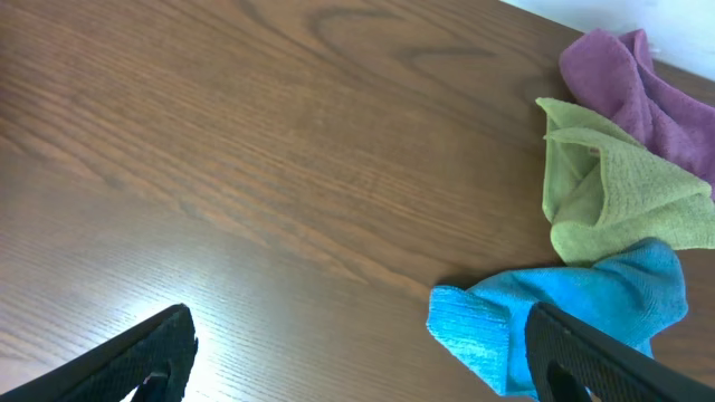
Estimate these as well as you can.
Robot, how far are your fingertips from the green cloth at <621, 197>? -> 30.7 cm
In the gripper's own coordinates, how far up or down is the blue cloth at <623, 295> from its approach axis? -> down: 14.2 cm
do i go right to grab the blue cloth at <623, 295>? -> yes
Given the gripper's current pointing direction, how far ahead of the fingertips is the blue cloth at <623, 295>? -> 18.9 cm
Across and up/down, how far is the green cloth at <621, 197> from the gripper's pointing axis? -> right: 22.3 cm and down: 5.2 cm
